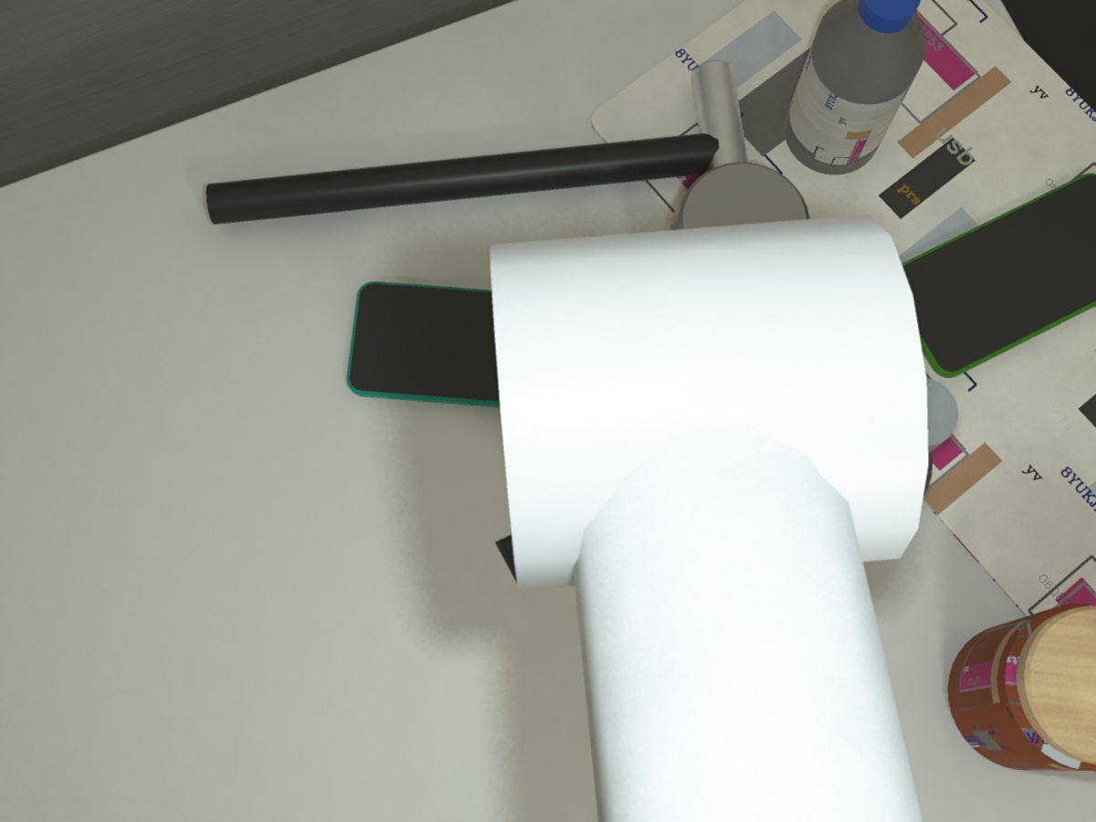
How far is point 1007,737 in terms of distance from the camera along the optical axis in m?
0.66

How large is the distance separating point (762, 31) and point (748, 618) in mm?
634

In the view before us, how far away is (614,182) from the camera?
0.81 m

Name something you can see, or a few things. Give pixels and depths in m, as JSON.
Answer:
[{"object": "bottle", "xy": [854, 82], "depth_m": 0.722}]

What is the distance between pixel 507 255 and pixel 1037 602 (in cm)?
52.1

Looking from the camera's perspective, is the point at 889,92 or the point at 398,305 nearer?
the point at 889,92

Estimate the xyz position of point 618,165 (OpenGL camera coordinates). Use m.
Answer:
(0.043, 0.149, -0.803)

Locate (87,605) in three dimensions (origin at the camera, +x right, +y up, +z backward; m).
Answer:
(-0.266, -0.112, -0.762)

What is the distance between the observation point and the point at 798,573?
307 mm

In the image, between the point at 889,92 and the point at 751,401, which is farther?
the point at 889,92

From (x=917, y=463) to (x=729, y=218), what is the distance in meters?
0.37

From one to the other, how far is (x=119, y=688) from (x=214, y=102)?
542 mm

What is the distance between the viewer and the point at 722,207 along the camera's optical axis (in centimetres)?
68.2

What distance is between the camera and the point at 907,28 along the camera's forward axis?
70.3 centimetres

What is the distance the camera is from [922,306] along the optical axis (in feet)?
2.61

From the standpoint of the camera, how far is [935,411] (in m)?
0.55

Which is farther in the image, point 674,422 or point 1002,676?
point 1002,676

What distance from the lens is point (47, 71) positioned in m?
0.97
